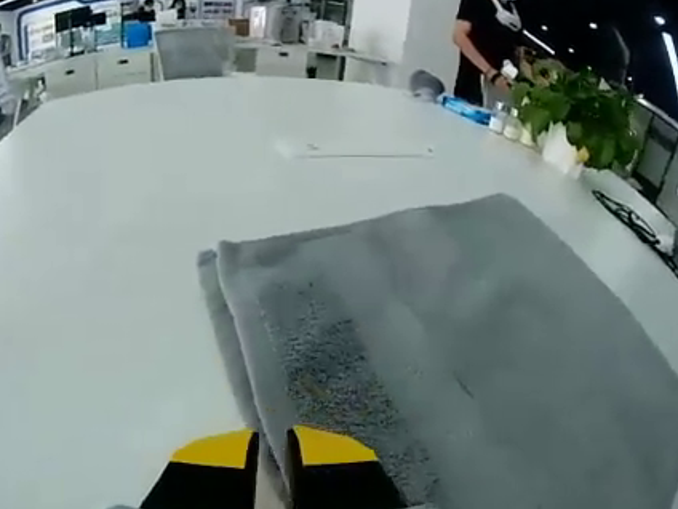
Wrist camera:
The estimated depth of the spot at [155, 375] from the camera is 14 cm.
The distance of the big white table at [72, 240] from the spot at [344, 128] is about 42 cm.
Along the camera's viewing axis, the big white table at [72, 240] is 20 cm out.
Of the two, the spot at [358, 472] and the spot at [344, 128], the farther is the spot at [344, 128].
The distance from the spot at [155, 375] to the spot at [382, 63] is 353 cm.
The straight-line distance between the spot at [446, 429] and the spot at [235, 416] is 10 cm.
